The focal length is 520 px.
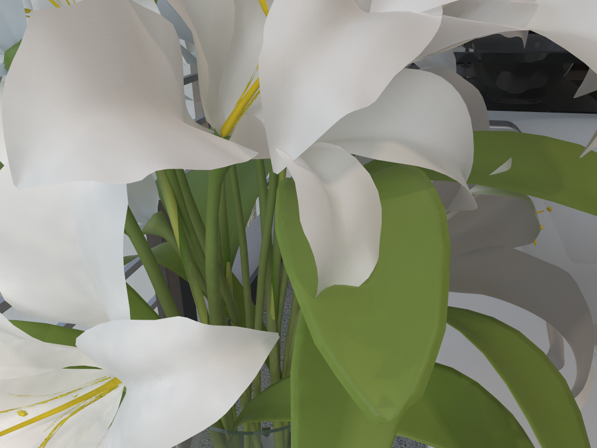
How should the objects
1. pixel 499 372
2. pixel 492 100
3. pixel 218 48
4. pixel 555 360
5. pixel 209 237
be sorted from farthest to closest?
pixel 492 100
pixel 555 360
pixel 209 237
pixel 499 372
pixel 218 48

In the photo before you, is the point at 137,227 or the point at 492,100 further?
the point at 492,100

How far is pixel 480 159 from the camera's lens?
0.27 meters

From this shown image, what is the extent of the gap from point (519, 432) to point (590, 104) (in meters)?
3.47

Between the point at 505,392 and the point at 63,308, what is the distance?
2.07ft

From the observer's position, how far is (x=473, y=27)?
18 centimetres

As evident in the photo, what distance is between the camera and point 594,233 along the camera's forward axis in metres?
2.03

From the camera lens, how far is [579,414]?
0.25 meters

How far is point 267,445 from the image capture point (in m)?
0.34

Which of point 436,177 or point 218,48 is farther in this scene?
point 436,177

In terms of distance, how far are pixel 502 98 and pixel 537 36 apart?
0.41m

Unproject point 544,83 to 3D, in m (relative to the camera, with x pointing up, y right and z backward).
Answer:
(0.85, 1.54, -3.24)

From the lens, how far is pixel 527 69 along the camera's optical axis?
3.23 meters

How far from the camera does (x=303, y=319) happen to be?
0.74ft

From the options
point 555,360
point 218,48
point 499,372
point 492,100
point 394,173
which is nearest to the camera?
point 218,48

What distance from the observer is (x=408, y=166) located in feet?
0.70

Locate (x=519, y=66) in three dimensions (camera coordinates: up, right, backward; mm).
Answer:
(951, 1381, -3236)

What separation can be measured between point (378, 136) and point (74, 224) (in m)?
0.12

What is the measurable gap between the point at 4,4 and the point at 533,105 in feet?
11.6

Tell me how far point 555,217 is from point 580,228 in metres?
0.11

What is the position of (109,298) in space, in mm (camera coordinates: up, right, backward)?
(-30, -72, -198)

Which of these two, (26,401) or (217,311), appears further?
(217,311)

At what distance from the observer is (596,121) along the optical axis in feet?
6.82
